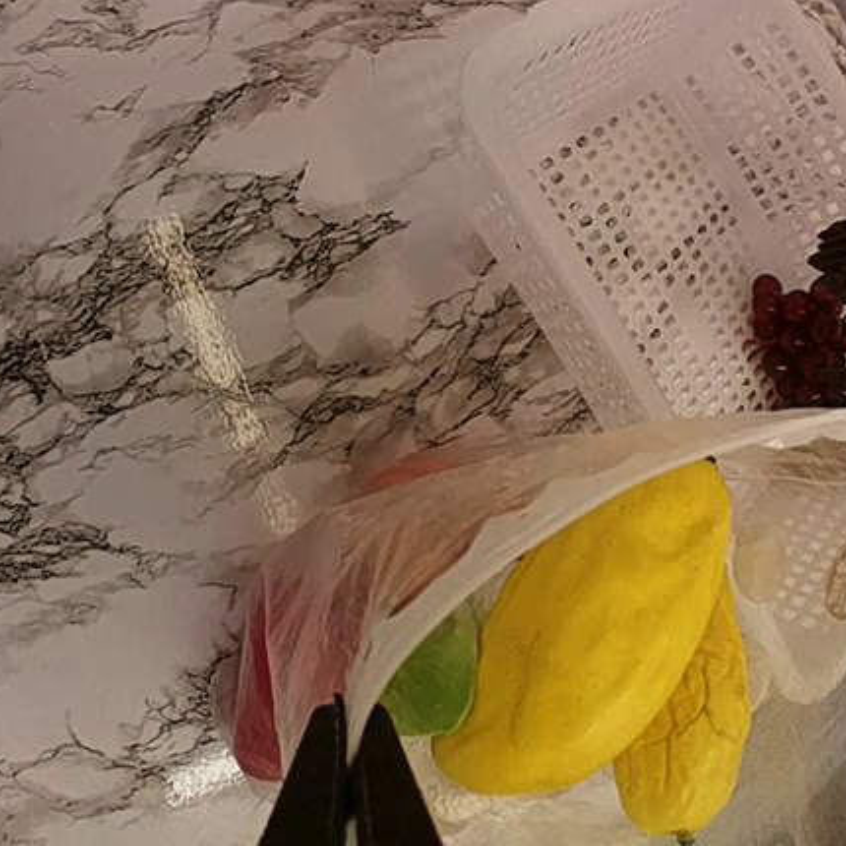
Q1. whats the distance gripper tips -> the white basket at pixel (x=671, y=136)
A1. 404mm

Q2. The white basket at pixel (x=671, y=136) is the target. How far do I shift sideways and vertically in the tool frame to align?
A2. 206mm to the right, 79mm up

